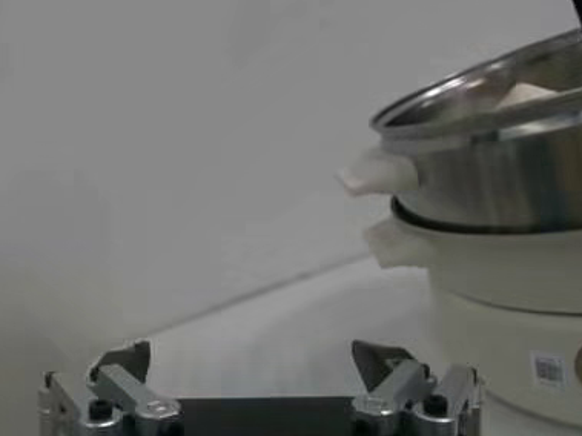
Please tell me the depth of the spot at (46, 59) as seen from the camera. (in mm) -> Estimated at 622 mm.
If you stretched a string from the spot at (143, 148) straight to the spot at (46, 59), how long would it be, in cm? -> Around 16.8 cm, point to point.
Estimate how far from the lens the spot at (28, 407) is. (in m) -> Looks like 0.752 m.
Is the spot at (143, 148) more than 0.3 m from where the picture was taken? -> Yep.
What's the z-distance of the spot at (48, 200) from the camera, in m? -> Estimated at 0.669 m.
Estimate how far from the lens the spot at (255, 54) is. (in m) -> Depth: 0.672 m.
